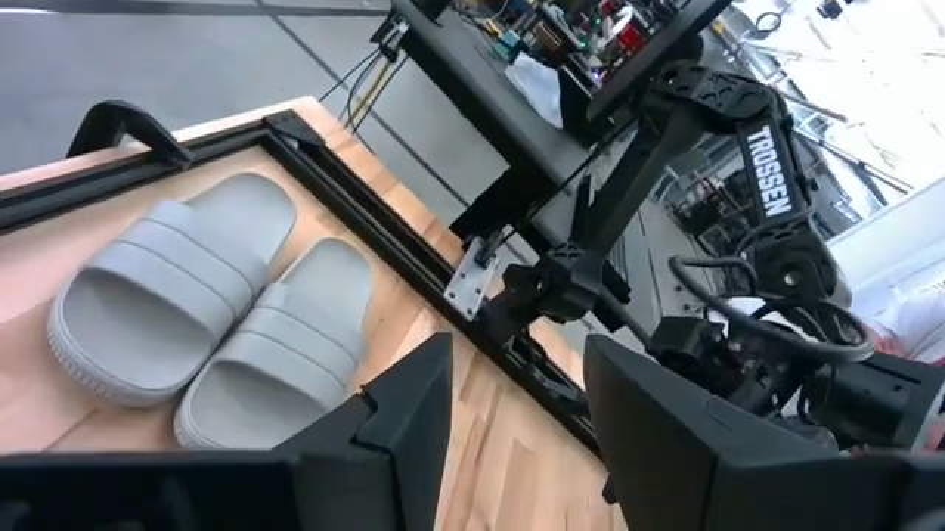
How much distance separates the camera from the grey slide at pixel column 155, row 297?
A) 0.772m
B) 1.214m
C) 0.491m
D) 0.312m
D) 0.312m
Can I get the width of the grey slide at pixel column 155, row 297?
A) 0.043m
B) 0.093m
B) 0.093m
